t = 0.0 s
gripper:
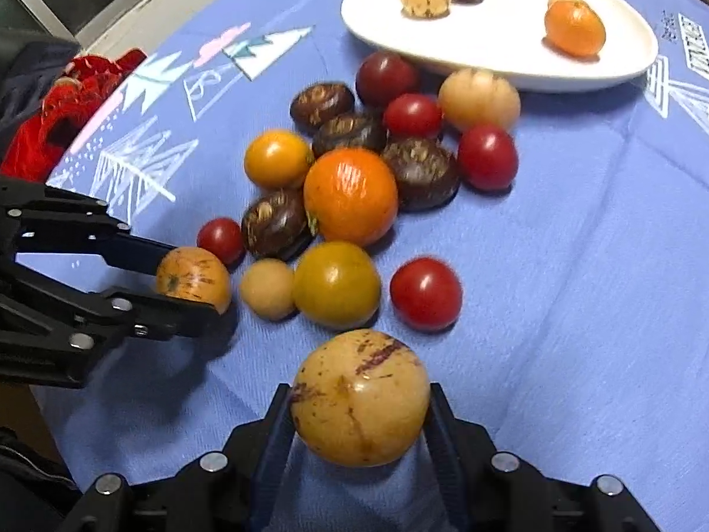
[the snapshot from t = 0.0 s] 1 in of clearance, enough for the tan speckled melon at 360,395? no
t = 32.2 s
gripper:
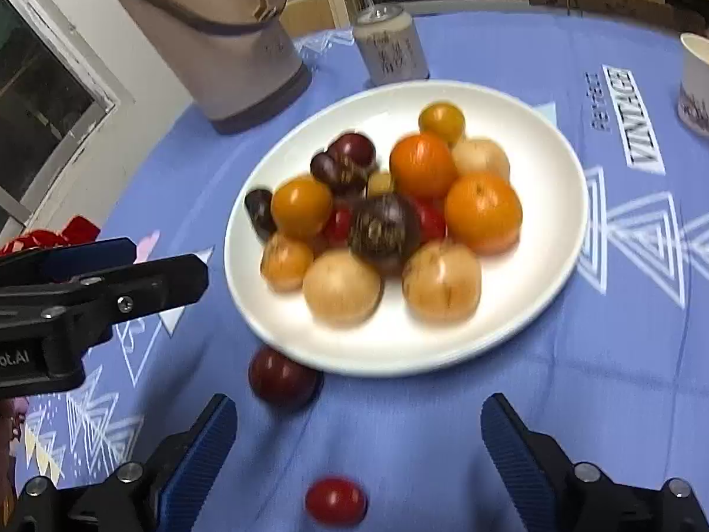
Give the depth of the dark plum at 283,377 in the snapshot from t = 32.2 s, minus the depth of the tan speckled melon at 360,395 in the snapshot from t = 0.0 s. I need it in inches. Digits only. 3.9
